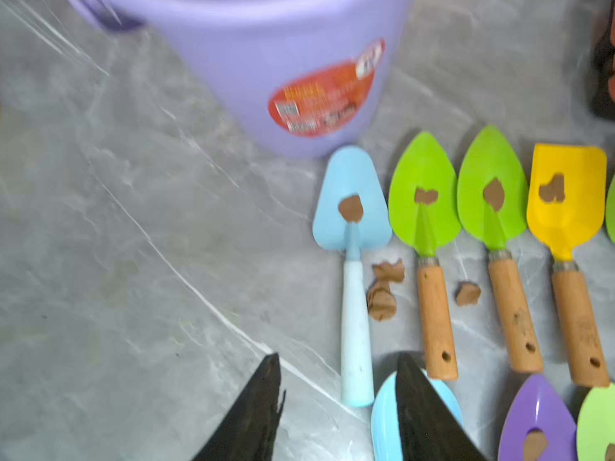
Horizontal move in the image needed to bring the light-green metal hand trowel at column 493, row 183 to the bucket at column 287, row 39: left.
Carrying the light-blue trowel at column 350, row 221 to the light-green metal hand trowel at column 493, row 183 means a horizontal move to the right in the frame.
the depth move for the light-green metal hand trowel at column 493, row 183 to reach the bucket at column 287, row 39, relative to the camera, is closer
